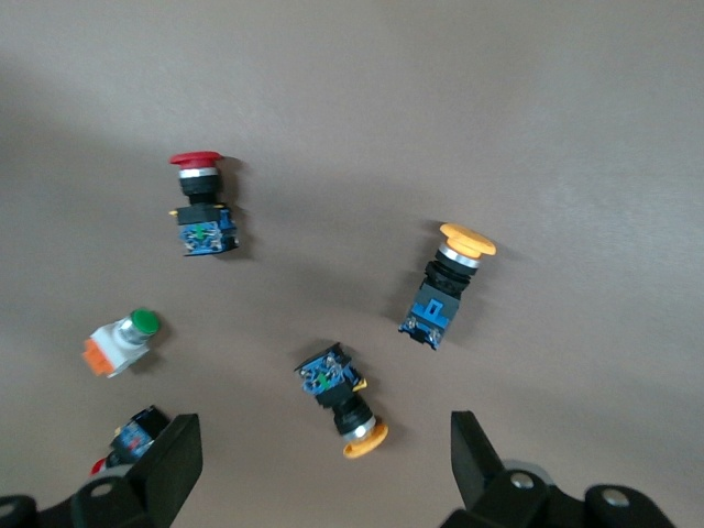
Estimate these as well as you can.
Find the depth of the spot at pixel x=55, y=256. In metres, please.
It's roughly 0.401 m from the lens.
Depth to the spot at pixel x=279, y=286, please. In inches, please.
About 13.7 in.
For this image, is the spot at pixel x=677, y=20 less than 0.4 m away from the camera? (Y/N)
Y
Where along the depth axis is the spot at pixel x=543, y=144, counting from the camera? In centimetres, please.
Estimated at 28.6 cm.
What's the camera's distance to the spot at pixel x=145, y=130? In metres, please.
Somewhere near 0.359 m.
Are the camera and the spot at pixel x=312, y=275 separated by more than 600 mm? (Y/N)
N
